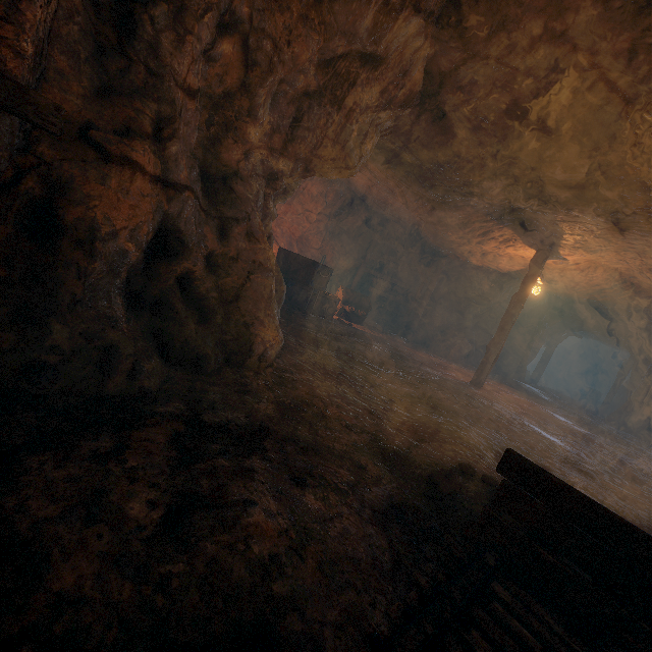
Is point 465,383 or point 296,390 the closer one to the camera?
point 296,390

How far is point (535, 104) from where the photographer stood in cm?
457

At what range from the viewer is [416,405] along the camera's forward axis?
18.6ft

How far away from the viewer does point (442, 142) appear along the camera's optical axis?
20.9 ft

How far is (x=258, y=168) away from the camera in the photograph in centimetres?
547

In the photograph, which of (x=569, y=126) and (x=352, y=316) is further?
(x=352, y=316)

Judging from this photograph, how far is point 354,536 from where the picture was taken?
1989 millimetres

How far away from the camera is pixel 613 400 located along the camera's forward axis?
21609mm

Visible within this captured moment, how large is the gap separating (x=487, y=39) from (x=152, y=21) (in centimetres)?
384

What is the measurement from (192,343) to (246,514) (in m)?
2.12

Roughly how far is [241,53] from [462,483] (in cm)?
503

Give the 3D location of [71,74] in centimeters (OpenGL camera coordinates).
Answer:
(-192, 190, -247)

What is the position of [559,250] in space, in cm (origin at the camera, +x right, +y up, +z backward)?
(697, 226, -972)

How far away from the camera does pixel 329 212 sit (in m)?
15.5

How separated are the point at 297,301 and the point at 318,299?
0.74 meters

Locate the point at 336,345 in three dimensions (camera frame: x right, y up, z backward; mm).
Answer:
(248, -461, -7559)

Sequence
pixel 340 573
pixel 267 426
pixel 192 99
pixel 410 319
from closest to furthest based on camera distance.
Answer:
pixel 340 573 → pixel 267 426 → pixel 192 99 → pixel 410 319

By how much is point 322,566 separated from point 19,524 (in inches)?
53.1

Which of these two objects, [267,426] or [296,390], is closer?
[267,426]

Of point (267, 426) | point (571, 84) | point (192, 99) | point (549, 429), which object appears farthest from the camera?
point (549, 429)

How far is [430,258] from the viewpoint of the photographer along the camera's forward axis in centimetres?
1580

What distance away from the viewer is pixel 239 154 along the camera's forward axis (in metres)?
4.75

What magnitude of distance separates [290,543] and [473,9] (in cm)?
562
